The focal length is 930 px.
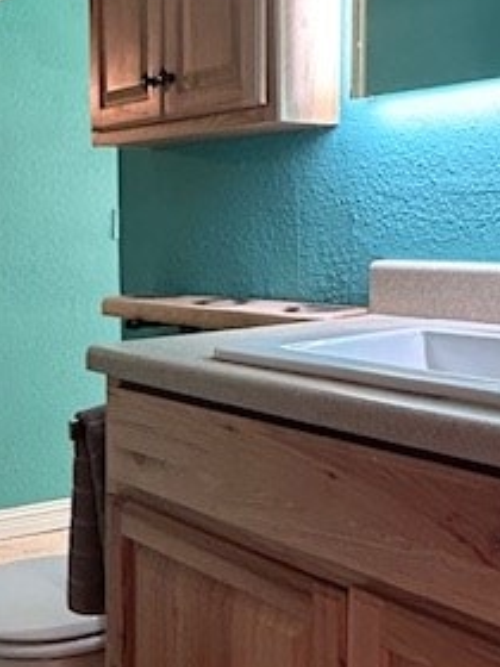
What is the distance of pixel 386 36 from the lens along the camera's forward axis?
1.72 m

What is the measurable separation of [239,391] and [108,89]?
1183 mm

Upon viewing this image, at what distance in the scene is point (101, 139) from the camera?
83.2 inches

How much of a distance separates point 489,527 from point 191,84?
1.20 metres

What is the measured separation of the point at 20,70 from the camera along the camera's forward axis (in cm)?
313

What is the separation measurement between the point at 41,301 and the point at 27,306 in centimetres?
6

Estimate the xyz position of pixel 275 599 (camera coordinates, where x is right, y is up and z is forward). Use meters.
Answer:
(0.03, -0.31, 1.09)

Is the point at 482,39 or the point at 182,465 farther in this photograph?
the point at 482,39

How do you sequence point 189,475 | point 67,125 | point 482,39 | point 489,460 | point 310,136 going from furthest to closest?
1. point 67,125
2. point 310,136
3. point 482,39
4. point 189,475
5. point 489,460

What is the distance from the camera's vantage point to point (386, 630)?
0.97 metres

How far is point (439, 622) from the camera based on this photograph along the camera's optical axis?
92 centimetres

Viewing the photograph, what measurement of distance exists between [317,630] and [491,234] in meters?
0.80

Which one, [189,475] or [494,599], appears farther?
[189,475]

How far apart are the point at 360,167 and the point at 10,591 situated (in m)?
1.04

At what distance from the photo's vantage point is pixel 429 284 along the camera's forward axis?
5.28 ft

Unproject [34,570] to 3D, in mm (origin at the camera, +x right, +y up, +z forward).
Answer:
(-437, -480, 1839)

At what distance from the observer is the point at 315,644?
104cm

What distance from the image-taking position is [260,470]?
42.5 inches

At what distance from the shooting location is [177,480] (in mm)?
1196

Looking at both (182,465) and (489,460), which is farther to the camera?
(182,465)

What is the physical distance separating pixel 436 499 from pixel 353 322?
2.25ft

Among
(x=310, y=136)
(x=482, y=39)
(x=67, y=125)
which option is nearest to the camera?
(x=482, y=39)

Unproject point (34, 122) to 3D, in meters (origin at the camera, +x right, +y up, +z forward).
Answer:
(-0.76, 0.74, 3.19)
